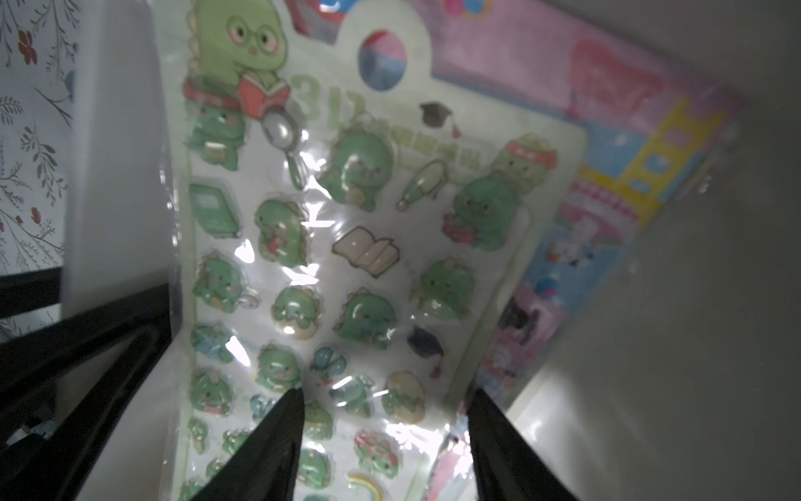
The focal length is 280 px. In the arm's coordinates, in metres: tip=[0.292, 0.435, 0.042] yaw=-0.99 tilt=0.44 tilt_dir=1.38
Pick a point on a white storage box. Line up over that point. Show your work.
White storage box: at (116, 173)
Spot straight below the gripper: (389, 406)
Error right in the picture ~ -0.070 m
Error up in the picture ~ 0.071 m
Picture right, in the arm's axes = (cos(yaw), sin(yaw)) = (cos(-0.99), sin(-0.99)) = (0.549, -0.836)
Picture up, in the arm's axes = (-sin(yaw), cos(yaw)) = (0.836, 0.549)
Move = error right * picture right + error up * picture up = -0.070 * (0.549, -0.836) + 0.071 * (0.836, 0.549) = (0.021, 0.097) m
Goal = tip + move = (0.292, 0.435) + (0.021, 0.097) = (0.313, 0.532) m
Distance to move = sqrt(0.021**2 + 0.097**2) = 0.099 m
Lined up before the move (within 0.02 m)? 0.099 >= 0.02, so no
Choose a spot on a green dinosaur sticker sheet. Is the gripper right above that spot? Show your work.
Green dinosaur sticker sheet: at (368, 241)
Spot straight below the gripper: (389, 406)
Error right in the picture ~ -0.003 m
Error up in the picture ~ 0.054 m
Picture right, in the arm's axes = (cos(yaw), sin(yaw)) = (cos(-0.99), sin(-0.99)) = (0.549, -0.836)
Picture up, in the arm's axes = (-sin(yaw), cos(yaw)) = (0.836, 0.549)
Move = error right * picture right + error up * picture up = -0.003 * (0.549, -0.836) + 0.054 * (0.836, 0.549) = (0.043, 0.032) m
Goal = tip + move = (0.292, 0.435) + (0.043, 0.032) = (0.335, 0.467) m
Distance to move = sqrt(0.043**2 + 0.032**2) = 0.054 m
Lined up (within 0.02 m)? 0.054 >= 0.02, so no
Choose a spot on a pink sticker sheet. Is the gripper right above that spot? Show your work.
Pink sticker sheet: at (607, 143)
Spot straight below the gripper: (389, 406)
Error right in the picture ~ 0.053 m
Error up in the picture ~ 0.077 m
Picture right, in the arm's axes = (cos(yaw), sin(yaw)) = (cos(-0.99), sin(-0.99)) = (0.549, -0.836)
Picture up, in the arm's axes = (-sin(yaw), cos(yaw)) = (0.836, 0.549)
Move = error right * picture right + error up * picture up = 0.053 * (0.549, -0.836) + 0.077 * (0.836, 0.549) = (0.093, -0.002) m
Goal = tip + move = (0.292, 0.435) + (0.093, -0.002) = (0.385, 0.433) m
Distance to move = sqrt(0.093**2 + (-0.002)**2) = 0.093 m
Lined up (within 0.02 m)? 0.093 >= 0.02, so no
